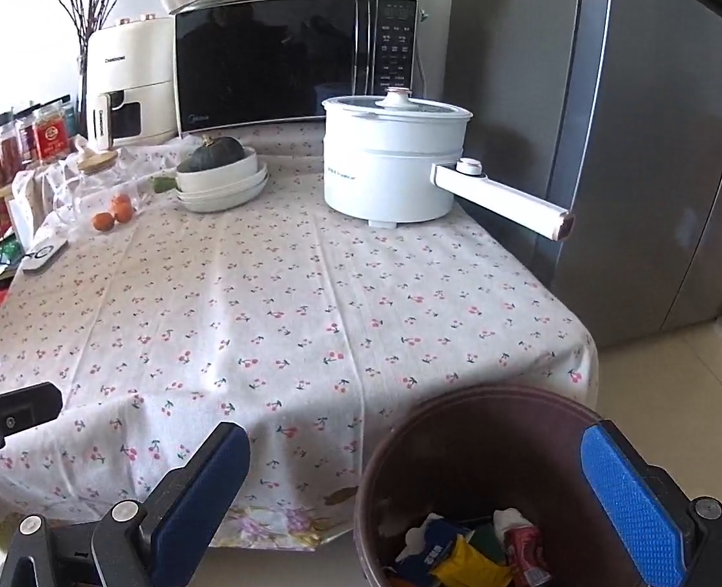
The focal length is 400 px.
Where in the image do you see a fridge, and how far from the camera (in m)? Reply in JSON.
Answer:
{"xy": [642, 114], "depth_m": 0.449}

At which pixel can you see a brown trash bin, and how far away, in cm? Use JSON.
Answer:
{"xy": [389, 478], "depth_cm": 32.2}

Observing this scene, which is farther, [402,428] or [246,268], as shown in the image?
[246,268]

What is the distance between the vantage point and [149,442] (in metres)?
0.296

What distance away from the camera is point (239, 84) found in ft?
2.105

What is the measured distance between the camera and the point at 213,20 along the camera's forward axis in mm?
557

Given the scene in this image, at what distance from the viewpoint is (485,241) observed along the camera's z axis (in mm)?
566

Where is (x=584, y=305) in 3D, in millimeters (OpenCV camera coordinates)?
(406, 20, 650)

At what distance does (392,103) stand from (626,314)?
2.037 ft

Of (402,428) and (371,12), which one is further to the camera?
(371,12)

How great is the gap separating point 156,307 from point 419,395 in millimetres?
320

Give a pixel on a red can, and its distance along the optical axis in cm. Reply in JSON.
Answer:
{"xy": [526, 548], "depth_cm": 37.1}

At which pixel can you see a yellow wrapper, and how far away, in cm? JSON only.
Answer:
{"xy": [470, 567], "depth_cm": 34.8}

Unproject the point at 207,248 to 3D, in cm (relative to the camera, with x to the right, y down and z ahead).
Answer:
(-22.4, -6.6, 54.9)

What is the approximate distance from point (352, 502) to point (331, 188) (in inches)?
17.55

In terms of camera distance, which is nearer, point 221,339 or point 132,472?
point 132,472

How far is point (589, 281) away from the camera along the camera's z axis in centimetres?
62.0

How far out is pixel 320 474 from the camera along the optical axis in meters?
0.352

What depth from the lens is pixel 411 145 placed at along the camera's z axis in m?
0.520

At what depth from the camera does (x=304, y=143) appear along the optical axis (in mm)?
759

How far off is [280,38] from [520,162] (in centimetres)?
49.4
